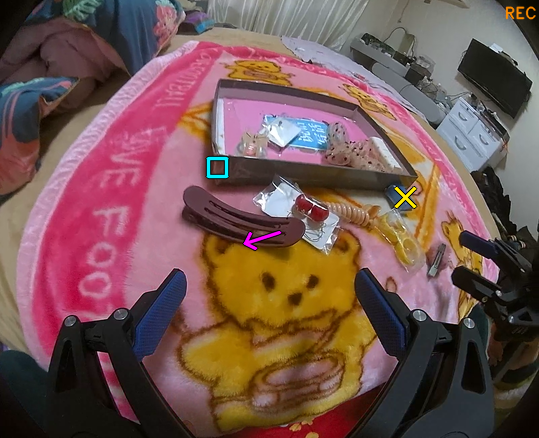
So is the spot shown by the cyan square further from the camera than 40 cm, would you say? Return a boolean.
False
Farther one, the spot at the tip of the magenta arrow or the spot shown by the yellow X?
The spot shown by the yellow X, by depth.
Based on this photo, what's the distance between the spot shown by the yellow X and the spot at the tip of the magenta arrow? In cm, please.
roughly 23.5 cm
